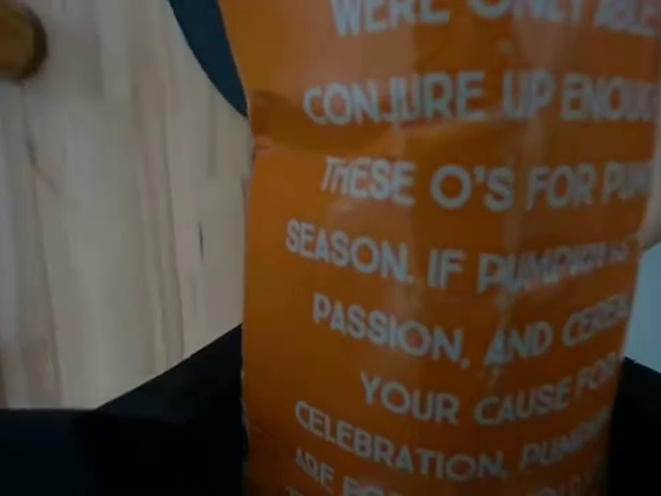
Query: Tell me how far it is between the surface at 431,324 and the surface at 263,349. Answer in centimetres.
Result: 2.6
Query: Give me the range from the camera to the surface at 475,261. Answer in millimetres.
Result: 50
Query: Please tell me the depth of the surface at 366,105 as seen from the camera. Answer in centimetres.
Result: 5.3
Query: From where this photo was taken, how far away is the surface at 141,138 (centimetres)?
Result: 36.9
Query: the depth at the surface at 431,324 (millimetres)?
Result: 52
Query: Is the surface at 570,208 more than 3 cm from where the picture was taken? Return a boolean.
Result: True
